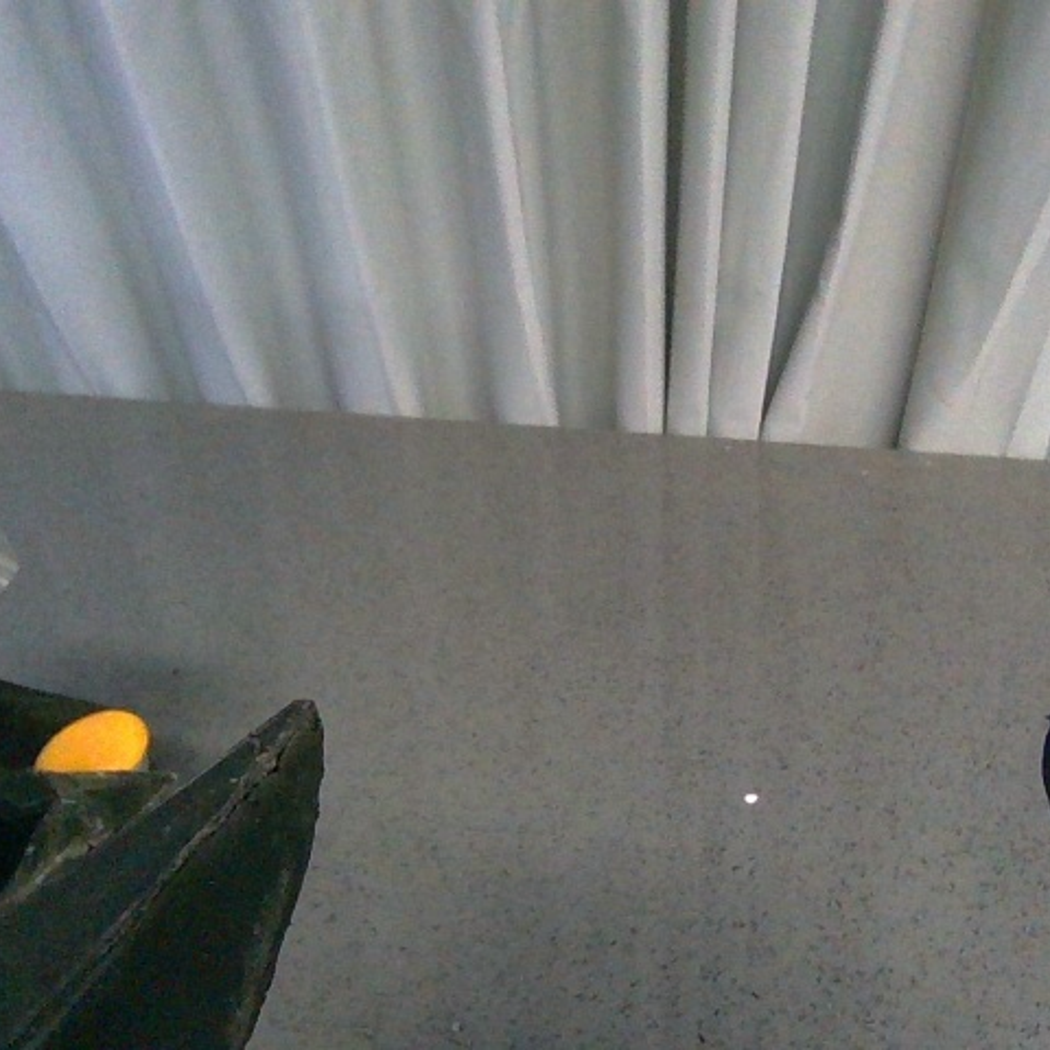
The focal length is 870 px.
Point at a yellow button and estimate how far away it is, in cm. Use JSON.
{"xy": [110, 742], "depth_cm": 31.8}
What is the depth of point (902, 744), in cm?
40.6
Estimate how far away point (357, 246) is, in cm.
65.2
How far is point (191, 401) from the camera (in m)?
0.79
